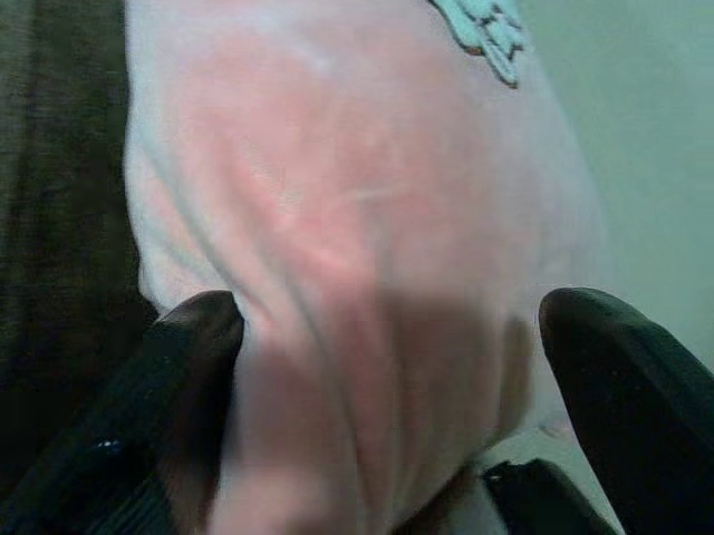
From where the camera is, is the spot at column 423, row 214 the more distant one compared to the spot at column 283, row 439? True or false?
true
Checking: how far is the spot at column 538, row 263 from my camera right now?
13.1 centimetres
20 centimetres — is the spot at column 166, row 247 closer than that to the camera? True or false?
true
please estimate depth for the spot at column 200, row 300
8.9 centimetres
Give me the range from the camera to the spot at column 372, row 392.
8.6 centimetres
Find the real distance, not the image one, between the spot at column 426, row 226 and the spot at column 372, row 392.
3.9 centimetres
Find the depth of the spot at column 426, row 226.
10.4 centimetres
